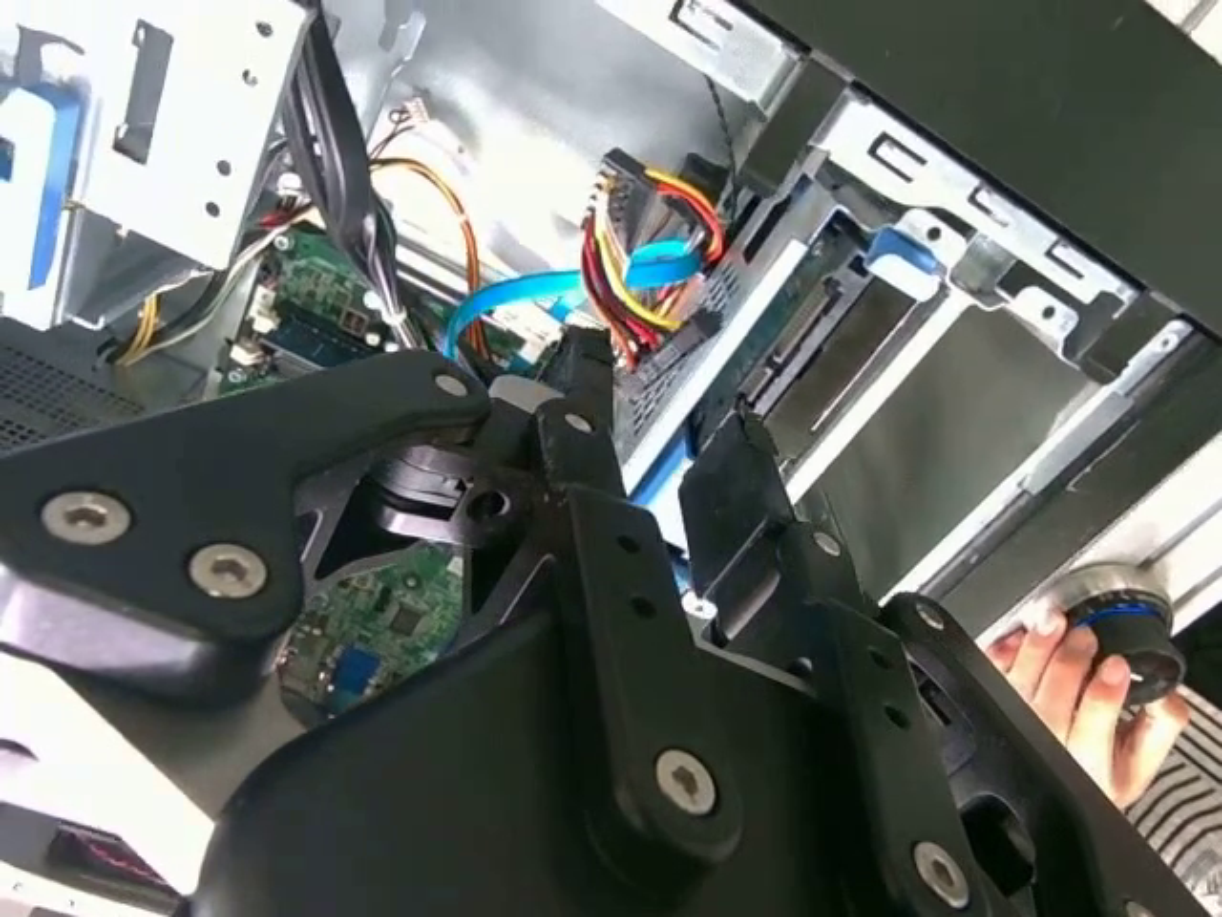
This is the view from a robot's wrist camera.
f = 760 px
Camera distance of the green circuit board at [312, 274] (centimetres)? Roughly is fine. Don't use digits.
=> Thirty-two centimetres.
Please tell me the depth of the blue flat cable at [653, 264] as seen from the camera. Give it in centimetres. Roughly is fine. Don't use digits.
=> Twenty-three centimetres.
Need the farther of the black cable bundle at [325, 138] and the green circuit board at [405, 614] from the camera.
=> The green circuit board.
